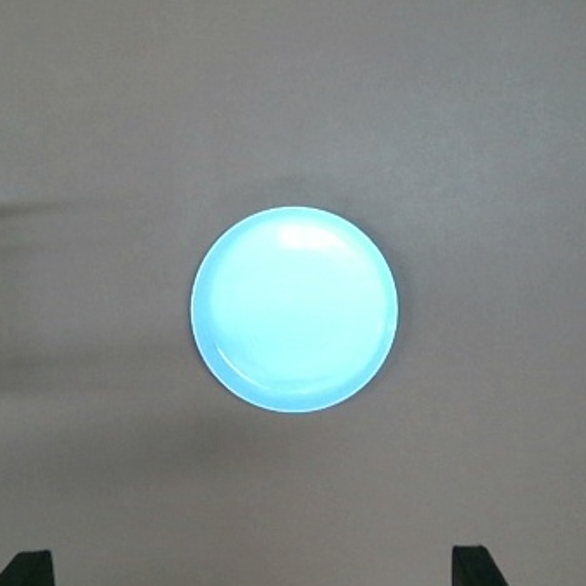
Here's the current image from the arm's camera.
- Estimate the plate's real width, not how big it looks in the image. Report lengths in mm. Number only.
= 188
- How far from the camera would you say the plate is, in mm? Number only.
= 616
